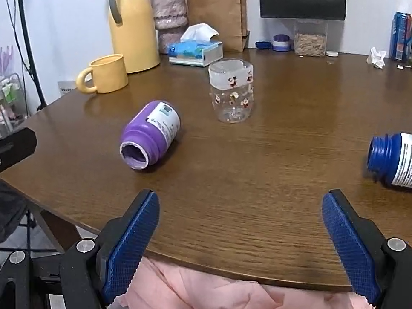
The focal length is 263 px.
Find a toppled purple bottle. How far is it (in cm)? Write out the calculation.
Location: (150, 135)
Edges: (131, 118), (167, 152)
Apparent size = sqrt((167 - 131)^2 + (152 - 118)^2) = 50 px
Physical size: about 6.3 cm
Distance = focal length * physical size / apparent size = 263 * 6.3 / 50 = 33.1 cm
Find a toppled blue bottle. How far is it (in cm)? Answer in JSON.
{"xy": [411, 162], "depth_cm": 23.7}
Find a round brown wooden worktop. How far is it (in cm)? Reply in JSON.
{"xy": [287, 164], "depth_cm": 33.0}
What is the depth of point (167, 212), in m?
0.265
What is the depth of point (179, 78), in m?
0.644
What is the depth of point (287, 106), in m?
0.477
